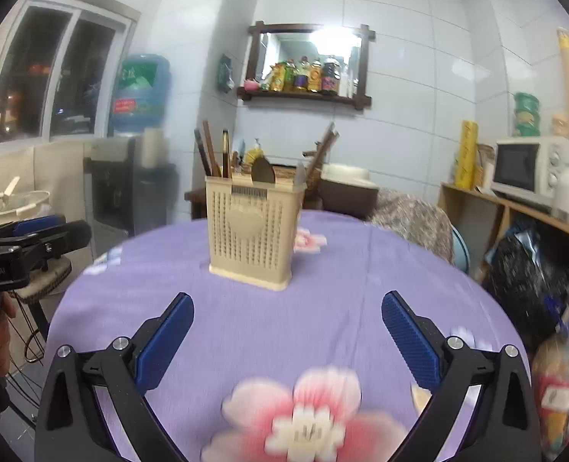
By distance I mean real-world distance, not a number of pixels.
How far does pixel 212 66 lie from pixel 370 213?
1.011 meters

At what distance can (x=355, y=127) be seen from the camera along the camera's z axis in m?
1.168

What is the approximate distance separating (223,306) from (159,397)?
0.513 ft

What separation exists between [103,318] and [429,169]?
1471mm

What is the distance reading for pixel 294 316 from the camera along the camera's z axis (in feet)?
0.956

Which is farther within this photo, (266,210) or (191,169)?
(191,169)

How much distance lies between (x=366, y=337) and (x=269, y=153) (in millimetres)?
1222

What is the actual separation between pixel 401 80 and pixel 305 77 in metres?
0.559

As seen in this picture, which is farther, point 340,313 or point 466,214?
point 466,214

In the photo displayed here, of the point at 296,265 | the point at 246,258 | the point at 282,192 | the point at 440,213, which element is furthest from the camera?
the point at 440,213

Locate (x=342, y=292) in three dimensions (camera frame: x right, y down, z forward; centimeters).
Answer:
(9.1, 9.7, 35.5)

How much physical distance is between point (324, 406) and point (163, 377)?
0.151 metres

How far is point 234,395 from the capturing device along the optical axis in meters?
0.169

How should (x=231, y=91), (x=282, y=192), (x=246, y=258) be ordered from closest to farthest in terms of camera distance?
1. (x=282, y=192)
2. (x=246, y=258)
3. (x=231, y=91)

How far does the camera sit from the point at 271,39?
110.3 centimetres

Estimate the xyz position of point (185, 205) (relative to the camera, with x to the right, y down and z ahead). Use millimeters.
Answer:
(-488, -122, 1081)

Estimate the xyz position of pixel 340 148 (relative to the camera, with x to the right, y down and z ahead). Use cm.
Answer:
(31.0, -45.7, 122.2)

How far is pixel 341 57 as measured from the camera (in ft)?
3.474

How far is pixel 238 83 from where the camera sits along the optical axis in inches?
47.40

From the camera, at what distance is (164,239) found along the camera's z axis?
461 millimetres

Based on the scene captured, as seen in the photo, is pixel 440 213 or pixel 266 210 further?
pixel 440 213

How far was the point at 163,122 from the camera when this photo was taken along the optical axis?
0.976m

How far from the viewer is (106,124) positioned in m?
0.874
